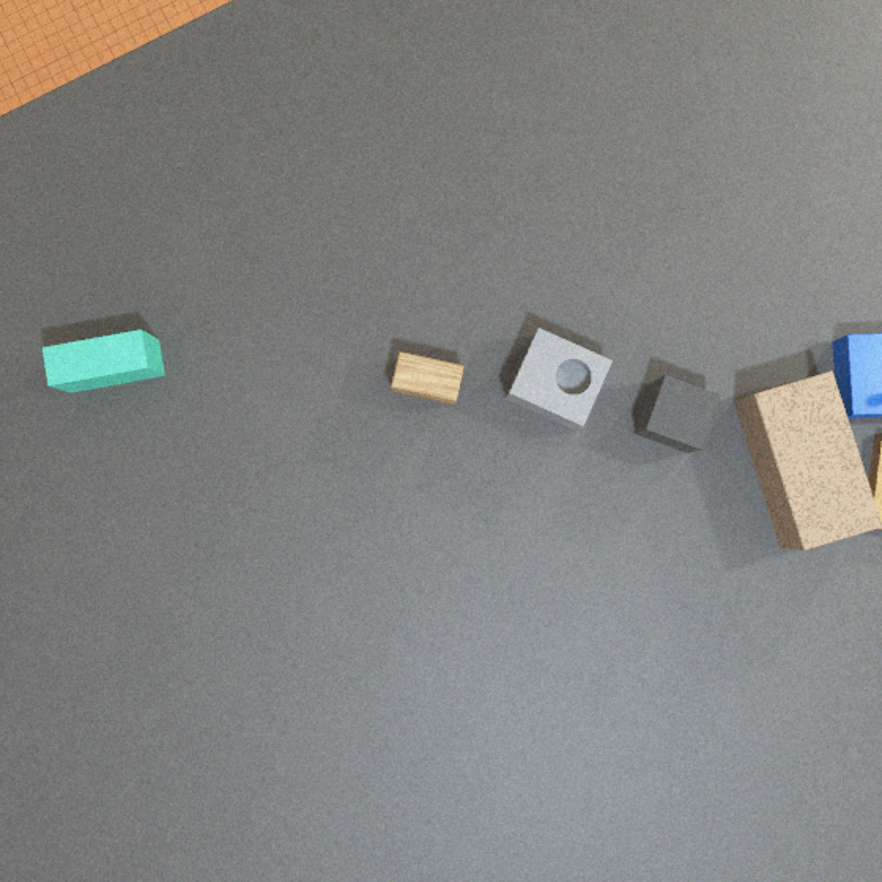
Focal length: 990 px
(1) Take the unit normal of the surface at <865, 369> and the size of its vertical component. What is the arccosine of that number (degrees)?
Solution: 0°
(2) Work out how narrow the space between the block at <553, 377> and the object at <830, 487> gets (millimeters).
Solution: 108 mm
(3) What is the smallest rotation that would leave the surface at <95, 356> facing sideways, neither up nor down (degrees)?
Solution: 90°
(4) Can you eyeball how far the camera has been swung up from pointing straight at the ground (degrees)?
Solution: 4°
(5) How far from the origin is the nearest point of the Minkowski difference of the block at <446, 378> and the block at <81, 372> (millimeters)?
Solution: 186 mm
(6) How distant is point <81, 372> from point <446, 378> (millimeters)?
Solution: 279 mm
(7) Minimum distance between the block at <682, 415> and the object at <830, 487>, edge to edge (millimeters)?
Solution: 23 mm
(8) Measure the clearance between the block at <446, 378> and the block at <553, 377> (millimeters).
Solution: 38 mm
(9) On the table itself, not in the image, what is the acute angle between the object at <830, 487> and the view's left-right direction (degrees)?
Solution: 74°
